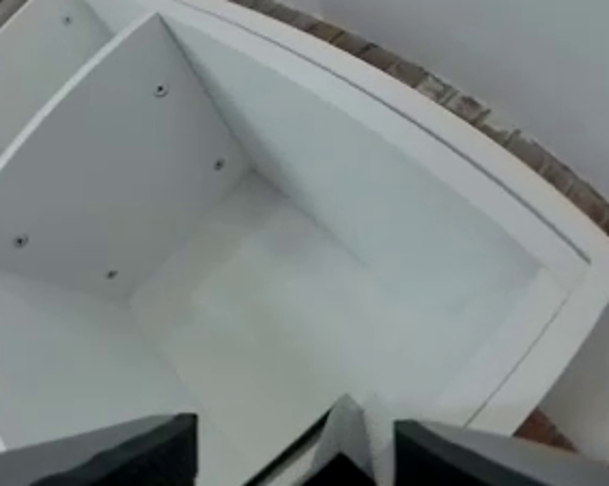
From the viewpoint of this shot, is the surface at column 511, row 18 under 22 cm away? nope
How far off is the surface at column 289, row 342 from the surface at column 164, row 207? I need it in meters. around 0.215 m
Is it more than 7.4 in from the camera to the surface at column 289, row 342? yep
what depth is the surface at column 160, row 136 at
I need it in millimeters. around 293 mm
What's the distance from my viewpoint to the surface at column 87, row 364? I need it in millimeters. around 249 mm
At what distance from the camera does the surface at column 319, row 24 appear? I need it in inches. around 23.8 in
